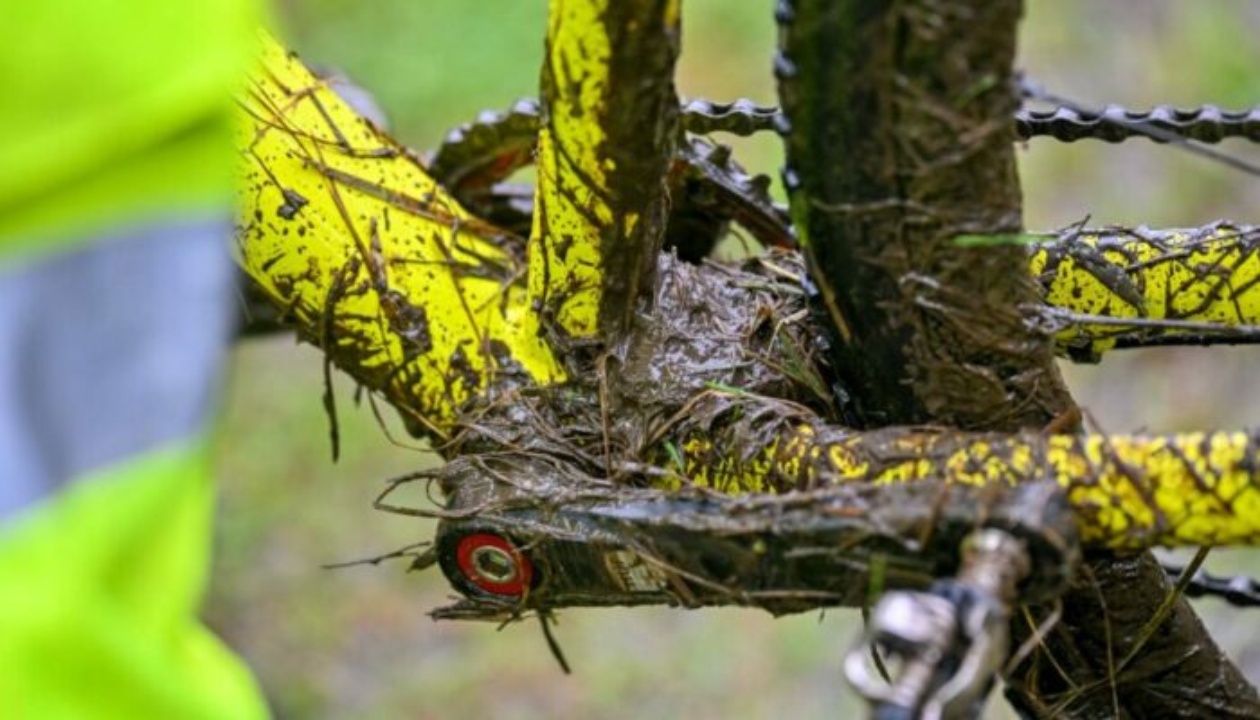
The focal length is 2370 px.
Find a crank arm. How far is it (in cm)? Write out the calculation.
Pixel: (737, 546)
Endpoints: (440, 557), (1071, 530)
Size in pixels = √((1071 − 440)² + (557 − 530)²) = 632 px
Physical size ≈ 19.5 cm
Distance from the camera = focal length × physical size ÷ size in pixels = 2370 × 19.5 ÷ 632 = 73.1 cm
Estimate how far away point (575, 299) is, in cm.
82.4
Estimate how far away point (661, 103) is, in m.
0.760
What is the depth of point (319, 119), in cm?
87.2
